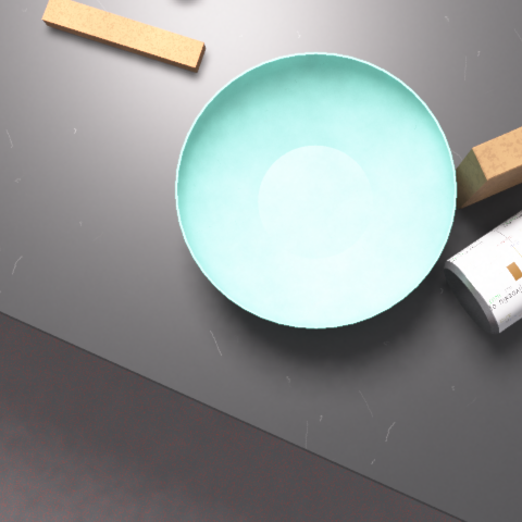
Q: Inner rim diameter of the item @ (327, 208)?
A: 23 centimetres
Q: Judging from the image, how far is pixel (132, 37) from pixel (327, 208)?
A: 24 centimetres
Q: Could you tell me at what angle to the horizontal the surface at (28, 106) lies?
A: 0 degrees
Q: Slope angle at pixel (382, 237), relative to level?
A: 31 degrees
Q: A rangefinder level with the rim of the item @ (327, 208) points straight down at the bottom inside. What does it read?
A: 6 centimetres
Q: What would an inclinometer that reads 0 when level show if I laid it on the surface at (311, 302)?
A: 41 degrees
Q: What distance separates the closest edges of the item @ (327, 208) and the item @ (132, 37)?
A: 6 centimetres
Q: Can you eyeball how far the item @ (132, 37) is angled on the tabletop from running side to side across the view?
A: 18 degrees
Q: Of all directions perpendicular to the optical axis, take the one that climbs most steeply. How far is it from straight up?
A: 82 degrees
